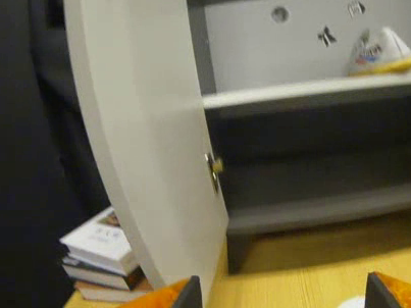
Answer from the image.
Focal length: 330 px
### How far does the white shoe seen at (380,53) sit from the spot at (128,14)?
About 15 in, straight-line.

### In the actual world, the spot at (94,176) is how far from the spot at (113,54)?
They're about 36 in apart.

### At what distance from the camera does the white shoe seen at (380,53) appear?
Close to 16 in.

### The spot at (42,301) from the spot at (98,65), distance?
Close to 39 in.

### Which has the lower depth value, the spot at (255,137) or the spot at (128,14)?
The spot at (128,14) sits closer.

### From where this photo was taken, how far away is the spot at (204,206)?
16 in.

